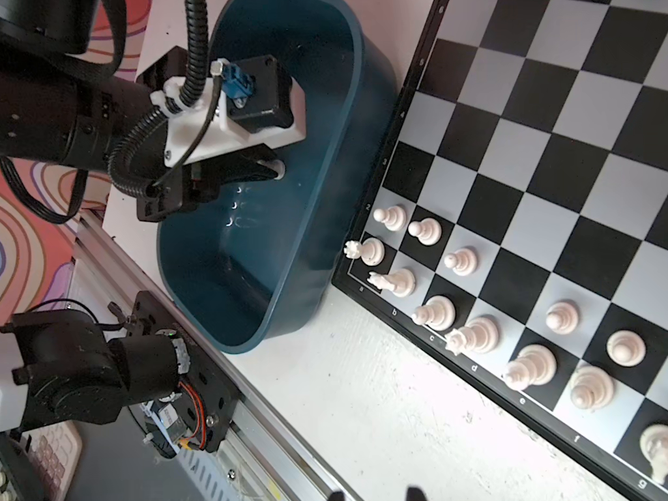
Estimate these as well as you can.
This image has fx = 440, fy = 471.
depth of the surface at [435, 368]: 29.1 cm.
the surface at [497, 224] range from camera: 25.2 cm.
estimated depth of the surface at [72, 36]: 23.1 cm.
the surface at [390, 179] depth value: 30.3 cm.
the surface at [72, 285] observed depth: 68.2 cm.
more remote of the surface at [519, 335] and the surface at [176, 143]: The surface at [176, 143].
